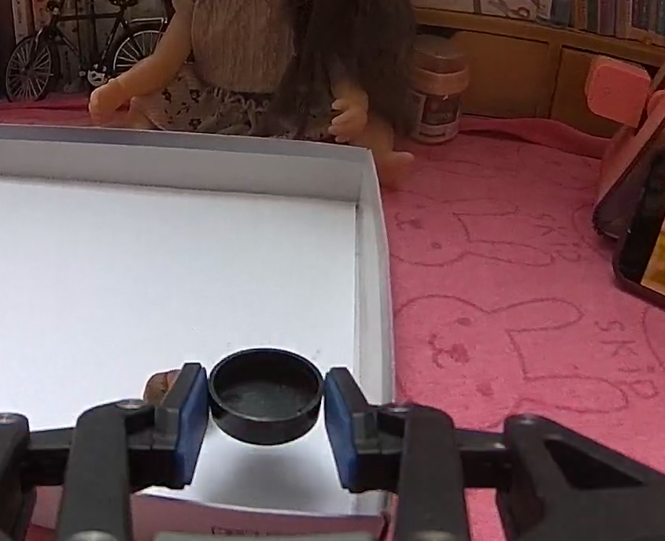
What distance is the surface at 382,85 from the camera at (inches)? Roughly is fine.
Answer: 15 inches.
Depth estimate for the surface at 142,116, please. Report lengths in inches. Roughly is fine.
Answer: It's roughly 15 inches from the lens.
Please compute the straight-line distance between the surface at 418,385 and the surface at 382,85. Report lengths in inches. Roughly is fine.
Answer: approx 9 inches
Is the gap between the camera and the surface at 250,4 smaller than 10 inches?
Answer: nope
